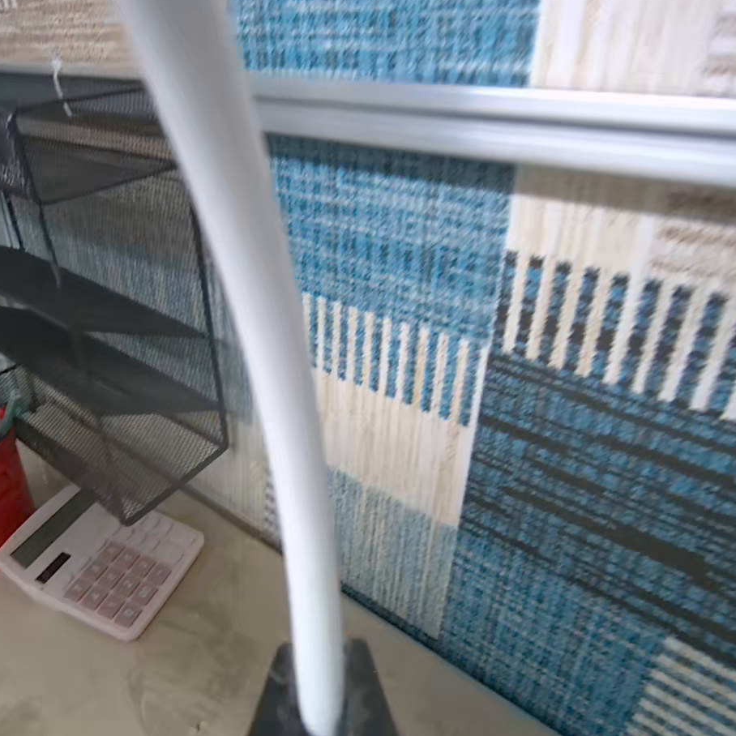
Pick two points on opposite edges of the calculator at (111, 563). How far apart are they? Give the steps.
Physical span ≈ 15.2 cm
Edge pixels: (24, 522), (171, 591)
Span in the image = √((171 - 24)² + (591 - 522)²) = 162 px
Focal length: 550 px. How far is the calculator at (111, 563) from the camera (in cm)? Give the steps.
Depth = focal length · physical span / span in the image = 550 · 15.2 / 162 = 51.6 cm
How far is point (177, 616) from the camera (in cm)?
47.5
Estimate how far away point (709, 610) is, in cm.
32.1
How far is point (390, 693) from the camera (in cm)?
41.9
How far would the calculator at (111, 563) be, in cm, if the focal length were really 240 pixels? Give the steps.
Depth = focal length · physical span / span in the image = 240 · 15.2 / 162 = 22.5 cm
